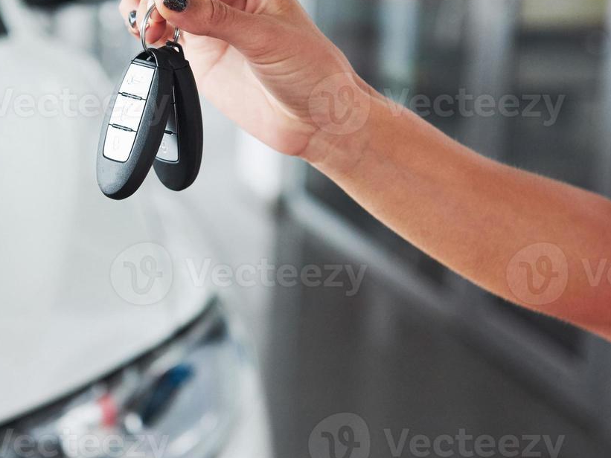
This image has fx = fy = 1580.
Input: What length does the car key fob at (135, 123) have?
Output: 2.9 in.
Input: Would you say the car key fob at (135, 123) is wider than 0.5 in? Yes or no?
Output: Yes.
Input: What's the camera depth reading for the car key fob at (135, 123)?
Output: 29.3 in.
